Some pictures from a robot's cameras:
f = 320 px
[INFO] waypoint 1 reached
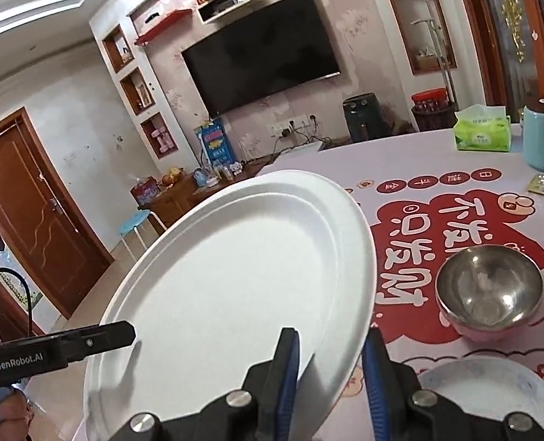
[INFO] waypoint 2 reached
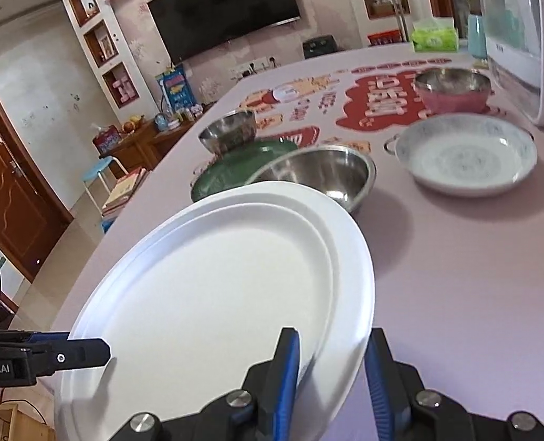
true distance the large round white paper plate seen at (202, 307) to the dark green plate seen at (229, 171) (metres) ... 0.36
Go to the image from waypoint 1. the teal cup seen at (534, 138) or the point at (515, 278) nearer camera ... point at (515, 278)
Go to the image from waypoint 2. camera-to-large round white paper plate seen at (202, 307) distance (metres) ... 0.19
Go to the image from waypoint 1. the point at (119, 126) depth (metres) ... 3.65
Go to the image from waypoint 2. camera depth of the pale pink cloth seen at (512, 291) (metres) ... 0.20
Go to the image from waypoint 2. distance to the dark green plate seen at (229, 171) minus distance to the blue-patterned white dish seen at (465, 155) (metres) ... 0.18
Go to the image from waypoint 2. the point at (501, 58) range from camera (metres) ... 0.37
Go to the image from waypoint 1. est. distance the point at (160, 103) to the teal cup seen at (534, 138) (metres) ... 2.67
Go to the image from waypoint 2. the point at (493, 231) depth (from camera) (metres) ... 0.25
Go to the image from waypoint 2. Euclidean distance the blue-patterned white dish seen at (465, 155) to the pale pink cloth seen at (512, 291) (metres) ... 0.20
